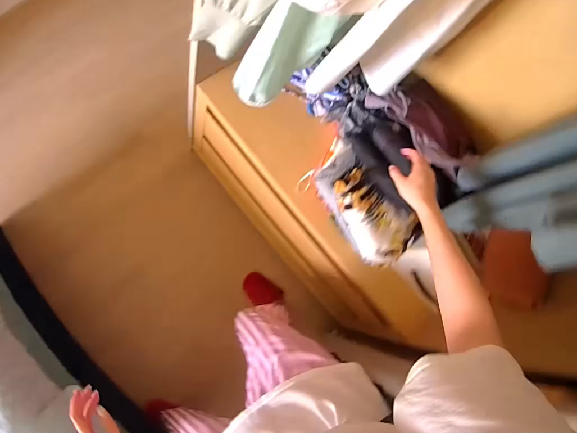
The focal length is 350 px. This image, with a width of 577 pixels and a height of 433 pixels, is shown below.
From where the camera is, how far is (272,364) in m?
0.613

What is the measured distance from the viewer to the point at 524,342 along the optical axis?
1.714 feet

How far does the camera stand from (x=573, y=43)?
42.9cm

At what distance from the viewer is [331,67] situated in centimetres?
55.1

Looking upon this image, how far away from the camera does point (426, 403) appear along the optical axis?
0.259m

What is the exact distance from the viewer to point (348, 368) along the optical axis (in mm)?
528

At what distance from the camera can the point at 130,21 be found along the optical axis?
123.3cm

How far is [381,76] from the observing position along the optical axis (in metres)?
0.665

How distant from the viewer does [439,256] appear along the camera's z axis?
45.9 cm

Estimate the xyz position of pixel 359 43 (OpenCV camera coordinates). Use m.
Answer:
(0.103, -0.253, 0.459)
